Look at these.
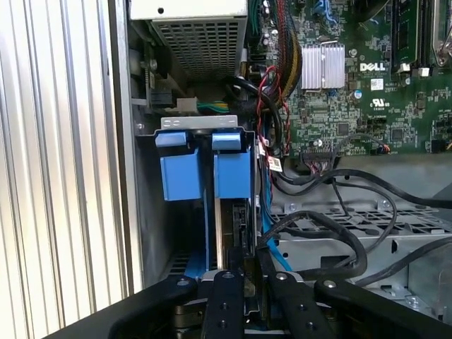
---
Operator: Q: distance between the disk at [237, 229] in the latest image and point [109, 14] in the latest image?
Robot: 13.7 cm
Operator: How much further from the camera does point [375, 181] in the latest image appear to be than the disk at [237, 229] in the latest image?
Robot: 13.9 cm
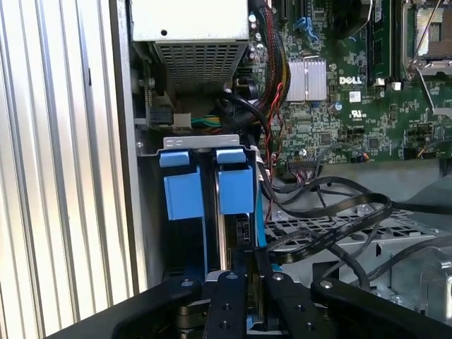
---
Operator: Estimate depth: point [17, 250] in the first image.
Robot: 31.6 cm
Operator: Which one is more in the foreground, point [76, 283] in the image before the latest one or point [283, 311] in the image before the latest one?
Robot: Point [283, 311] in the image before the latest one
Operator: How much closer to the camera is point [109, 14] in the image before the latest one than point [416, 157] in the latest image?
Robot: 18.2 cm
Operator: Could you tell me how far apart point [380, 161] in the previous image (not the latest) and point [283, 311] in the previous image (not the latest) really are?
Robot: 28.1 cm
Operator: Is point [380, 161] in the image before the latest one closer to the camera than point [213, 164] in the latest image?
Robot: Nope
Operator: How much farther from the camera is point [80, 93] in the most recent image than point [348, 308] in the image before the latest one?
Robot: 20.2 cm
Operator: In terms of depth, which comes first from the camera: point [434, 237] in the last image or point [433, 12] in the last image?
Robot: Point [434, 237] in the last image
